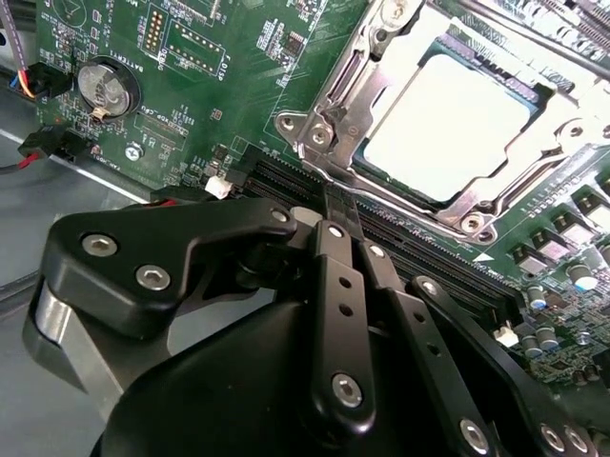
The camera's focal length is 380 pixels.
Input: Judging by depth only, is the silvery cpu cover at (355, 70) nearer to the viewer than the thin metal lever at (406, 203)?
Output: yes
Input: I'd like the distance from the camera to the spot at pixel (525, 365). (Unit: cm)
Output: 20.4 centimetres
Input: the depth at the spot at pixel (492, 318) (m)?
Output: 0.176 metres
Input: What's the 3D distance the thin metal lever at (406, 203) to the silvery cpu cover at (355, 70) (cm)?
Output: 5.5 centimetres
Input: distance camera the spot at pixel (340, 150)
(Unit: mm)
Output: 137 millimetres
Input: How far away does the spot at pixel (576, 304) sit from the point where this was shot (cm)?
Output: 17.3 centimetres
